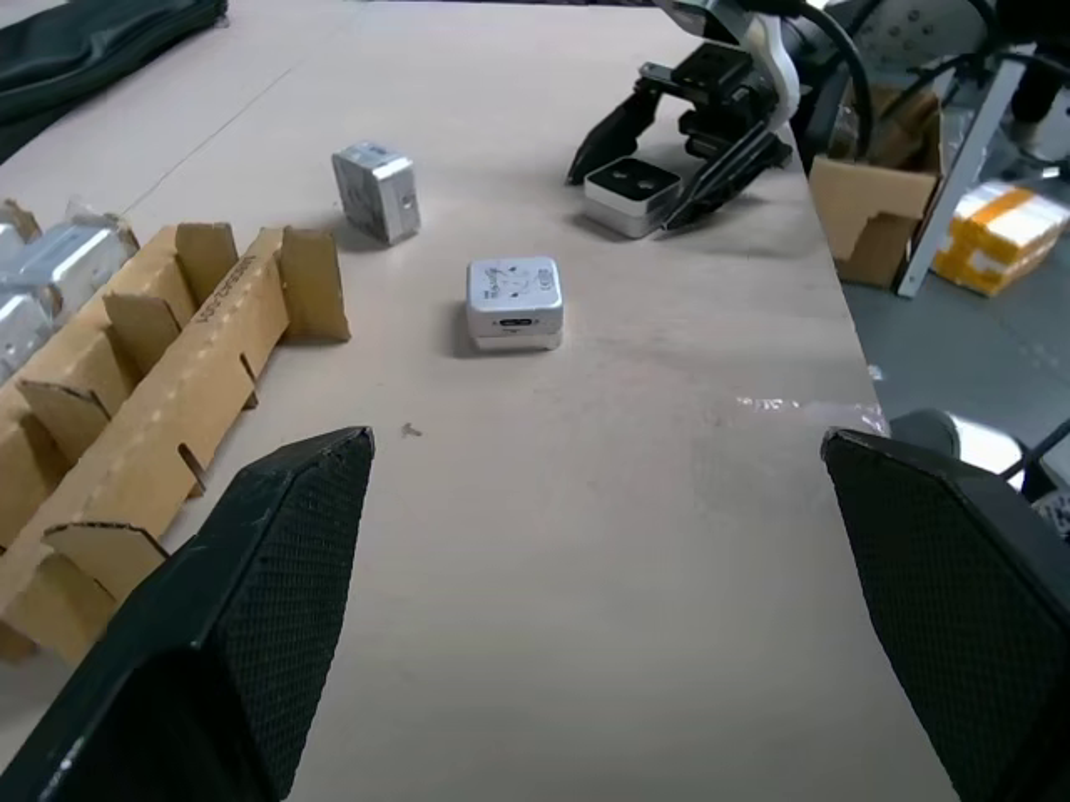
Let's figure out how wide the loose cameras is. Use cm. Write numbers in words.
four centimetres
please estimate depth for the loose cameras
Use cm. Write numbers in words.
twenty-seven centimetres
